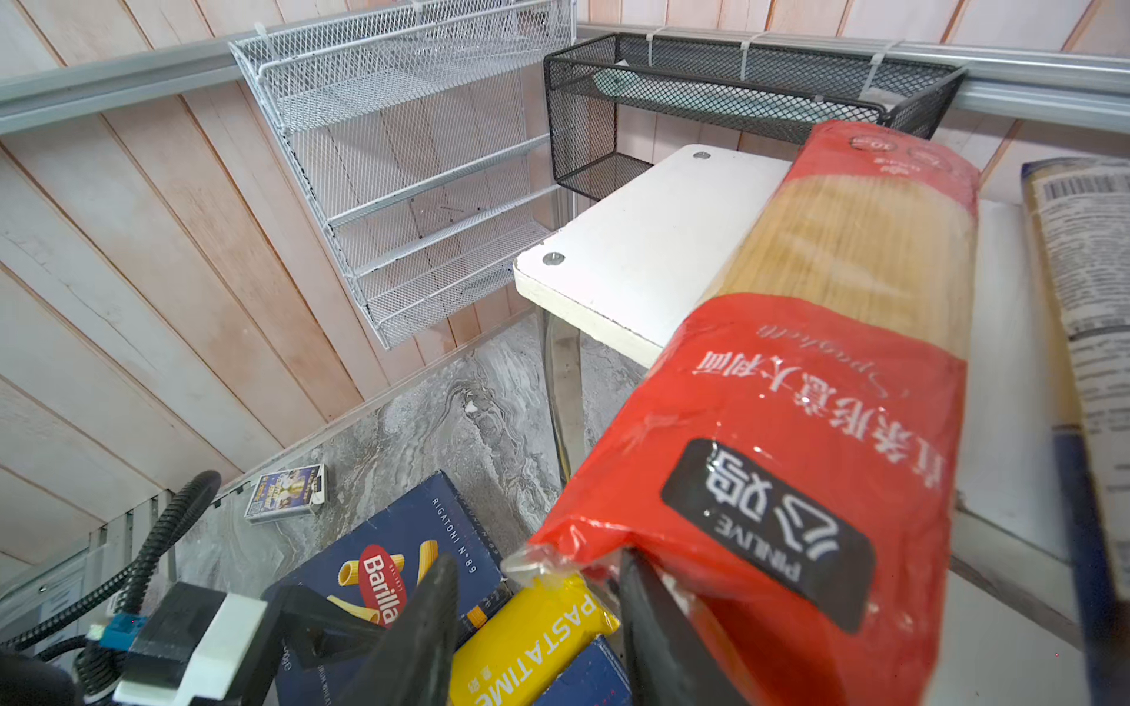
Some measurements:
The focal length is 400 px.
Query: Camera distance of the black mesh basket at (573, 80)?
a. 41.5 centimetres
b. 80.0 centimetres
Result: a. 41.5 centimetres
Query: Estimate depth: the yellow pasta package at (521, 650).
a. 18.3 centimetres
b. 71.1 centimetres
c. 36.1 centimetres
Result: c. 36.1 centimetres
